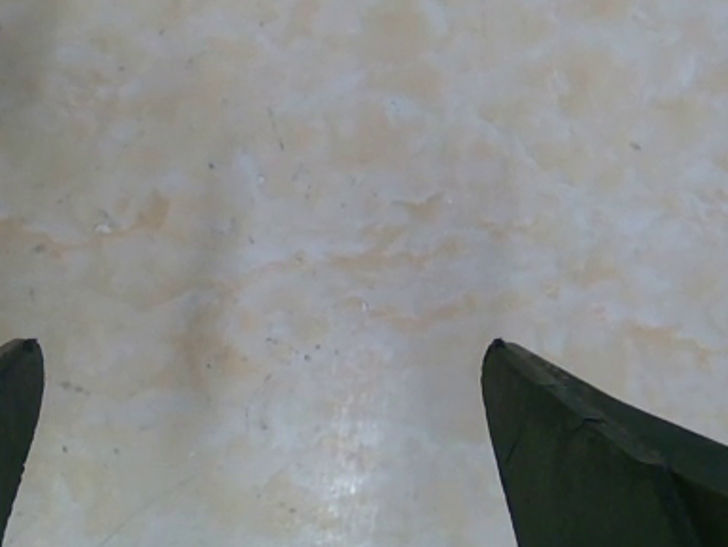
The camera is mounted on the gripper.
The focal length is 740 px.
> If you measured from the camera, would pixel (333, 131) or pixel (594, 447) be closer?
Pixel (594, 447)
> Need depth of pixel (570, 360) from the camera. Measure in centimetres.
41.1 centimetres
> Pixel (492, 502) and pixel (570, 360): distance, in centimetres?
8.5 centimetres
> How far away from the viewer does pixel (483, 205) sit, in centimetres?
40.7 centimetres
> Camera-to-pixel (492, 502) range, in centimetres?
39.5 centimetres
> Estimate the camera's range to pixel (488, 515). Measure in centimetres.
39.4 centimetres
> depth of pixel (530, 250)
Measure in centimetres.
41.1 centimetres
